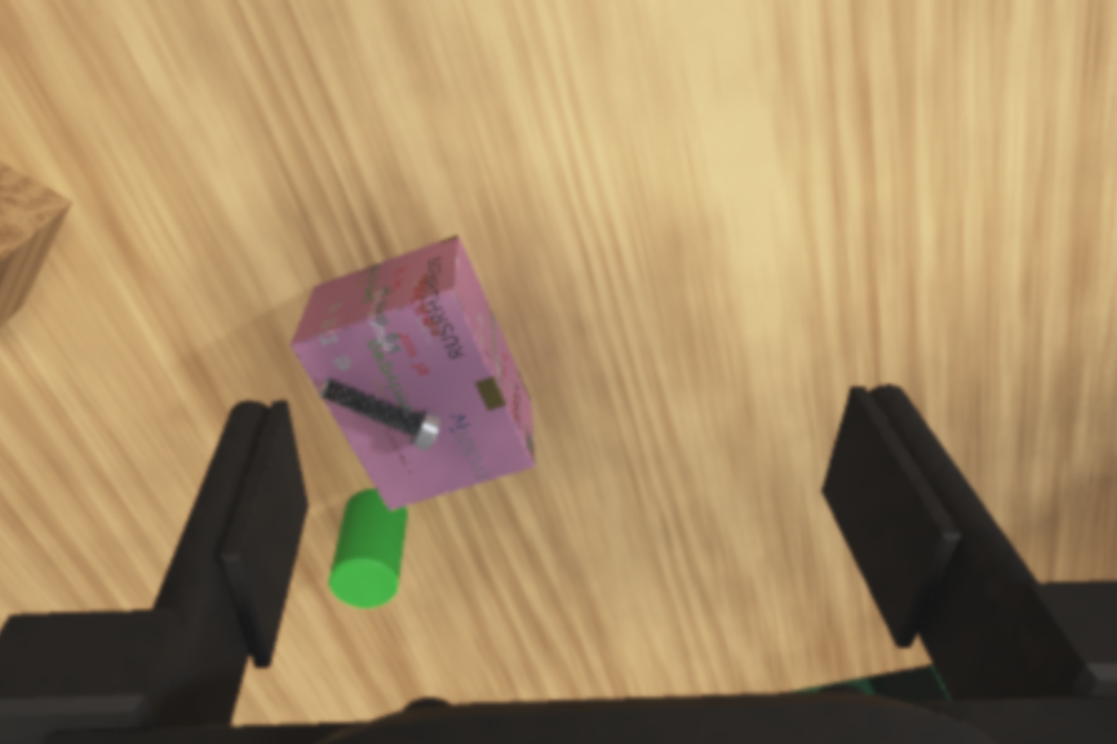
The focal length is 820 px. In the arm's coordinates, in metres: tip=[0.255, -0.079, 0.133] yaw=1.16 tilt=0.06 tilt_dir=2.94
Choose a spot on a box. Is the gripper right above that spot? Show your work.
Box: pixel (419, 364)
Spot straight below the gripper: (528, 131)
Gap right in the image: about -0.036 m
Gap up in the image: about -0.062 m
Image right, in the arm's axes = (cos(yaw), sin(yaw)) = (cos(1.16), sin(1.16)) = (0.399, 0.917)
Image up, in the arm's axes = (-sin(yaw), cos(yaw)) = (-0.917, 0.399)
Move = gap right * image right + gap up * image up = -0.036 * (0.399, 0.917) + (-0.062) * (-0.917, 0.399) = (0.042, -0.058) m
Target = tip + move = (0.255, -0.079) + (0.042, -0.058) = (0.297, -0.137) m
Distance to move = sqrt(0.042^2 + (-0.058)^2) = 0.072 m
Lined up (within 0.02 m)? 0.072 >= 0.02, so no
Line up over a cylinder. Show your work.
Cylinder: pixel (369, 552)
Spot straight below the gripper: (528, 131)
Gap right in the image: about -0.061 m
Gap up in the image: about -0.148 m
Image right, in the arm's axes = (cos(yaw), sin(yaw)) = (cos(1.16), sin(1.16)) = (0.399, 0.917)
Image up, in the arm's axes = (-sin(yaw), cos(yaw)) = (-0.917, 0.399)
Move = gap right * image right + gap up * image up = -0.061 * (0.399, 0.917) + (-0.148) * (-0.917, 0.399) = (0.111, -0.115) m
Target = tip + move = (0.255, -0.079) + (0.111, -0.115) = (0.366, -0.194) m
Distance to move = sqrt(0.111^2 + (-0.115)^2) = 0.160 m
Lined up already (within 0.02 m)? 0.160 >= 0.02, so no
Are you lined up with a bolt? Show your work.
Bolt: pixel (384, 412)
Spot straight below the gripper: (528, 131)
Gap right in the image: about -0.048 m
Gap up in the image: about -0.073 m
Image right, in the arm's axes = (cos(yaw), sin(yaw)) = (cos(1.16), sin(1.16)) = (0.399, 0.917)
Image up, in the arm's axes = (-sin(yaw), cos(yaw)) = (-0.917, 0.399)
Move = gap right * image right + gap up * image up = -0.048 * (0.399, 0.917) + (-0.073) * (-0.917, 0.399) = (0.048, -0.073) m
Target = tip + move = (0.255, -0.079) + (0.048, -0.073) = (0.303, -0.152) m
Distance to move = sqrt(0.048^2 + (-0.073)^2) = 0.087 m
Lined up (within 0.02 m)? 0.087 >= 0.02, so no
